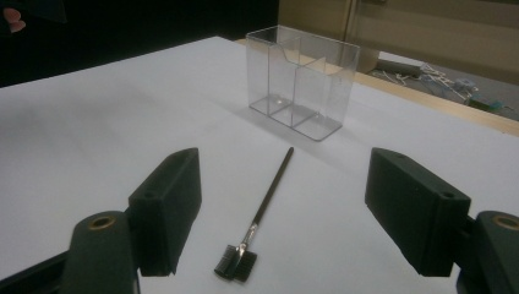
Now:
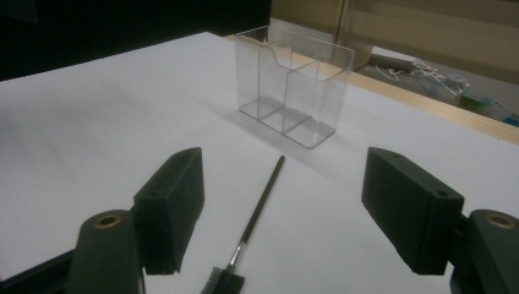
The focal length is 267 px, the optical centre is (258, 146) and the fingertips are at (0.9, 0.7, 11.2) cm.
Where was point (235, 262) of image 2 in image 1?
[248, 241]
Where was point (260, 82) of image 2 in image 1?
[269, 80]
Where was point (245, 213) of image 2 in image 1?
[256, 198]
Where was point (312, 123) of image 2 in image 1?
[320, 118]
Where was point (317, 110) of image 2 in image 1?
[324, 106]
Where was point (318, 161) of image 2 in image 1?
[326, 152]
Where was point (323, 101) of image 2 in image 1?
[330, 95]
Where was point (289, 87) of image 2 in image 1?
[297, 83]
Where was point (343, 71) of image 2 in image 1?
[349, 65]
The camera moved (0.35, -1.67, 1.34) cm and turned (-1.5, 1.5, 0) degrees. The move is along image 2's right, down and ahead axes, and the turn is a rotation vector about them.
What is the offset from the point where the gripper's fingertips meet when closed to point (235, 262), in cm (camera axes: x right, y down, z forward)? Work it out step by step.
Match in image 1: (248, 241)
Lens distortion: small
Without the rotation = (248, 241) rotated by (1.5, -1.5, 0) degrees = (241, 233)
Parallax in y = 233 - 262 = -29 px
Pixels from centre = 233 - 146 = 87 px
Depth = (focal length * move down - pixels from centre * move ahead) / parallax = (267 * (-1.67) - 87 * 1.34) / (-29) = (-445.89 - 116.58) / (-29) = -562.47 / (-29) = 19.4 cm
Right of the camera = (x - centre x) * depth / focal length = (235 - 258) * 19.4 / 267 = -1.7 cm
Down from the camera = (y - centre y) * depth / focal length = (262 - 146) * 19.4 / 267 = 8.4 cm
From the fingertips = (right, down, depth) - fingertips = (-1.7, 8.4, 19.4) - (0.9, 0.7, 11.2) = (-2.6, 7.7, 8.2) cm
Would the fingertips close on that exact spot? no
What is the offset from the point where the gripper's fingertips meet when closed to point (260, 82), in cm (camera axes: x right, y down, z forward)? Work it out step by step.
Match in image 1: (269, 80)
Lens distortion: small, but the shift is too small to rely on once the turn is undone
Depth: about 31.1 cm
Right of the camera = (x - centre x) * depth / focal length = (260 - 258) * 31.1 / 267 = 0.2 cm
Down from the camera = (y - centre y) * depth / focal length = (82 - 146) * 31.1 / 267 = -7.5 cm
From the fingertips = (right, down, depth) - fingertips = (0.2, -7.5, 31.1) - (0.9, 0.7, 11.2) = (-0.7, -8.2, 19.9) cm
Would the fingertips close on that exact spot? no
